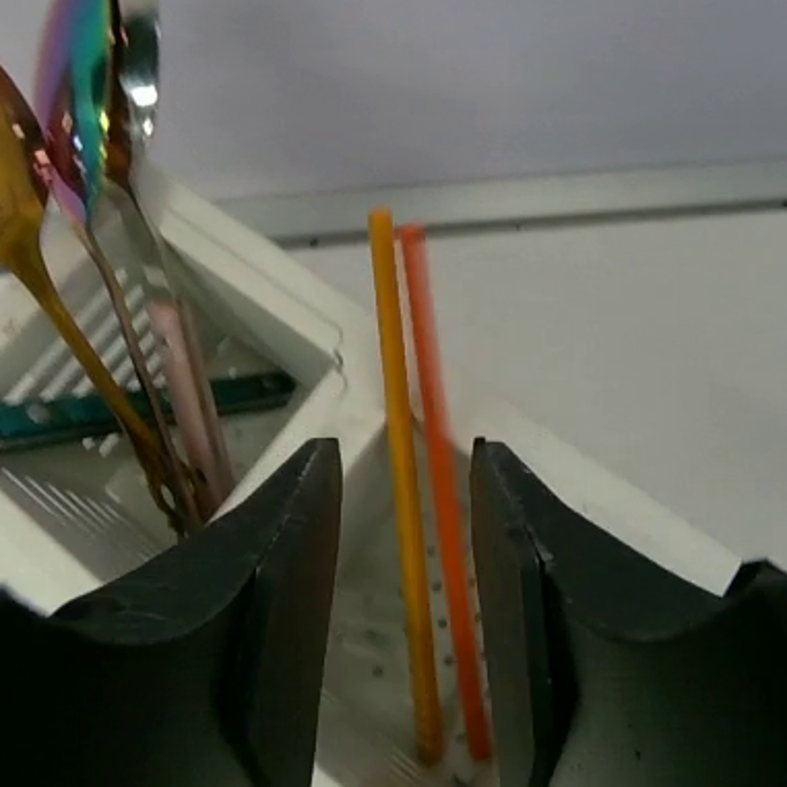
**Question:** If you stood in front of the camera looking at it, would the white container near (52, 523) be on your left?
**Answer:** no

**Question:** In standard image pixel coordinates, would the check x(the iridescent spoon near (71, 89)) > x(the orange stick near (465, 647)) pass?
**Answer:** no

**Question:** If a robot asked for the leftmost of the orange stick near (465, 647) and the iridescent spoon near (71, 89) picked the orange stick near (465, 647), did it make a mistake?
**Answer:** yes

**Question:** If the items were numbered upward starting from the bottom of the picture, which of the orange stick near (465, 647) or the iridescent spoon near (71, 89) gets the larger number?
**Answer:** the iridescent spoon

